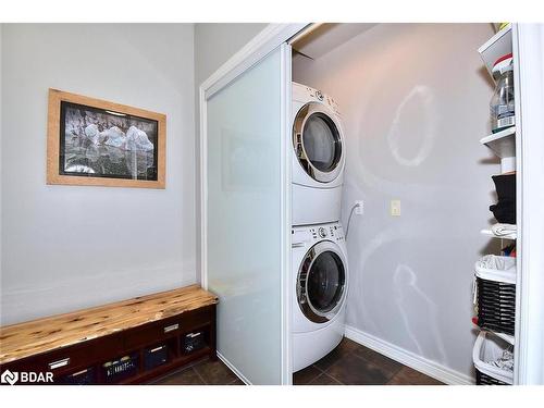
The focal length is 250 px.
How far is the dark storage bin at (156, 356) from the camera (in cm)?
161.9
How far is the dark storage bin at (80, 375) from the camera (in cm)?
140.4
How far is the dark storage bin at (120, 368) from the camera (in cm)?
151.2
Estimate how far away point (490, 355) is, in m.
1.016
